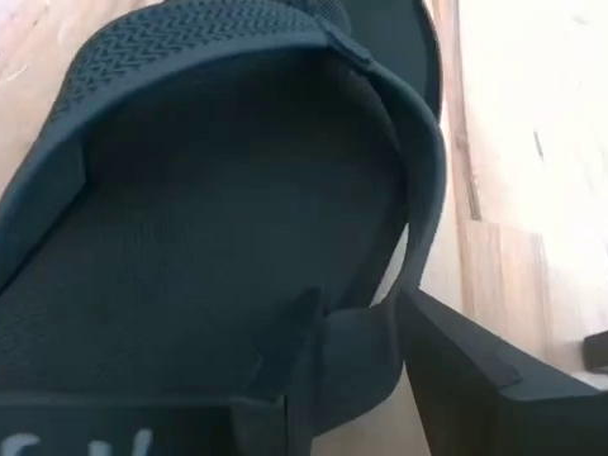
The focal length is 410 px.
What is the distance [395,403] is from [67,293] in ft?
0.29

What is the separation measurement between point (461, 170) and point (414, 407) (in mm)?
93

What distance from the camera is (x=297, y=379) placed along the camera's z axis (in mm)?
66

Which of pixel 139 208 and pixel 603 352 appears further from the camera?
pixel 603 352

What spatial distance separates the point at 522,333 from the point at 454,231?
42mm

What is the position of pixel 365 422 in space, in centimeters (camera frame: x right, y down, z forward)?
(1.7, 5.4, 11.3)

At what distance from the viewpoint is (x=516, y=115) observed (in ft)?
0.61

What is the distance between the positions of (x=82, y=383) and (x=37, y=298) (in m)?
0.02

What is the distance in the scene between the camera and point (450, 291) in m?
0.14

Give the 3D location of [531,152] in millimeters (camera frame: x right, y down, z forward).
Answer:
(101, -33, 176)

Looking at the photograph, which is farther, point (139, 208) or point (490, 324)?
point (490, 324)

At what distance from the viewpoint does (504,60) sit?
203mm

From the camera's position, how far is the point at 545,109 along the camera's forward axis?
192mm

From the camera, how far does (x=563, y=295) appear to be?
145mm

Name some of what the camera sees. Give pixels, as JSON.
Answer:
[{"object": "side strap", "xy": [367, 322]}]

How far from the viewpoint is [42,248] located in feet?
0.32

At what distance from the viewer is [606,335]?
131 mm
